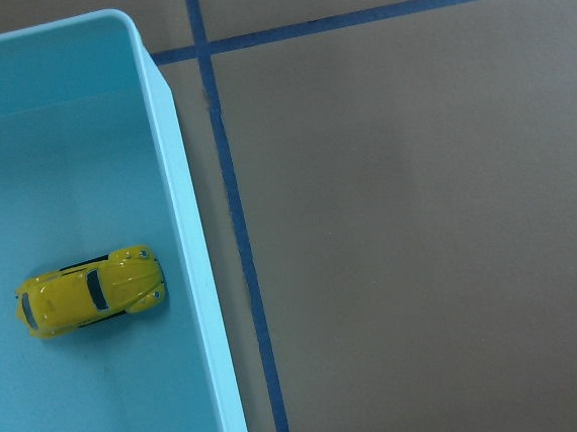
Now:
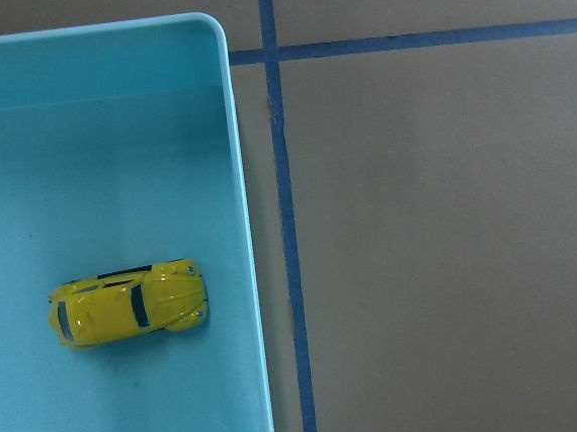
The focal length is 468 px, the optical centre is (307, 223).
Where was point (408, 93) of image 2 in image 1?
[334, 71]
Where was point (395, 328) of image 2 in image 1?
[346, 292]
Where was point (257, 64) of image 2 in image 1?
[191, 59]
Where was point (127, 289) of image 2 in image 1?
[83, 275]
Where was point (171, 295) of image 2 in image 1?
[126, 279]
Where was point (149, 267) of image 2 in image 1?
[106, 256]
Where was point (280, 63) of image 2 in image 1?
[212, 56]
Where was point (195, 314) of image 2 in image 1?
[152, 294]
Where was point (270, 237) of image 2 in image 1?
[219, 218]
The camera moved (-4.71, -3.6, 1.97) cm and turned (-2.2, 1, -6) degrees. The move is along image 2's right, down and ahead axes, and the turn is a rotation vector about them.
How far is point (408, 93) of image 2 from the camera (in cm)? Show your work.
Match in image 1: (334, 71)
Lens distortion: small
With the camera's turn undone = (334, 71) rotated by (2.2, -1, 6) degrees = (343, 54)
Shift in x = 343 − 408 = -65 px
Pixels from centre = 343 − 307 = 36 px
Depth = (focal length × move right − pixels from centre × move ahead) ÷ shift = (468 × (-4.71) − 36 × 1.97) ÷ (-65) = (-2204.28 − 70.92) ÷ (-65) = -2275.2 ÷ (-65) = 35.0 cm
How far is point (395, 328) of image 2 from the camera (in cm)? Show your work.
Match in image 1: (346, 292)
Lens distortion: small
With the camera's turn undone = (346, 292) rotated by (2.2, -1, 6) degrees = (331, 277)
Shift in x = 331 − 395 = -64 px
Pixels from centre = 331 − 307 = 24 px
Depth = (focal length × move right − pixels from centre × move ahead) ÷ shift = (468 × (-4.71) − 24 × 1.97) ÷ (-64) = (-2204.28 − 47.28) ÷ (-64) = -2251.56 ÷ (-64) = 35.2 cm
